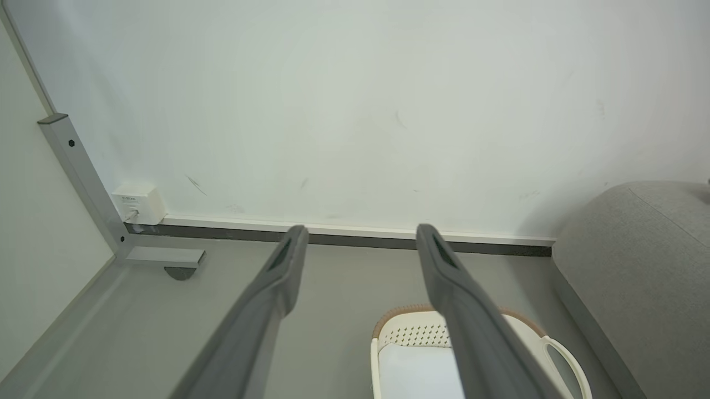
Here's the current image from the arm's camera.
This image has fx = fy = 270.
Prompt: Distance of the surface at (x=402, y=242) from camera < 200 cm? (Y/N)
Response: Y.

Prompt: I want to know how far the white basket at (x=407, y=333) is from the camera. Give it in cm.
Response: I'd estimate 49.1 cm.

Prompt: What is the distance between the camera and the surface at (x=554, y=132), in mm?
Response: Looks like 588 mm.

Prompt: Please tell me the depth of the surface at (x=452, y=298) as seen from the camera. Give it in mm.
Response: Maybe 75 mm.

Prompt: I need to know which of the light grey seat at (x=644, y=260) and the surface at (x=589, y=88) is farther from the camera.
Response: That's the surface at (x=589, y=88).

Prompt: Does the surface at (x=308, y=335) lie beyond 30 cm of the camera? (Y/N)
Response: Y.

